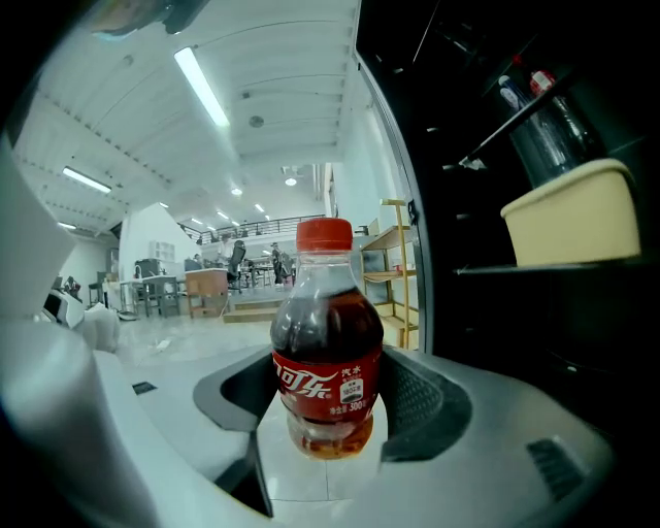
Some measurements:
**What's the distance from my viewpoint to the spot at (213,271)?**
83.2 in or so.

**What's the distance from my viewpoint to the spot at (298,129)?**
82.1 in or so.

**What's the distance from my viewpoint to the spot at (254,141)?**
83.5 in or so.

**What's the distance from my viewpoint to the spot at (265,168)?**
101.6 in or so.

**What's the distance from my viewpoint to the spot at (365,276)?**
50.1 in or so.

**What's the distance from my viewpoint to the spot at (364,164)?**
64.5 in or so.

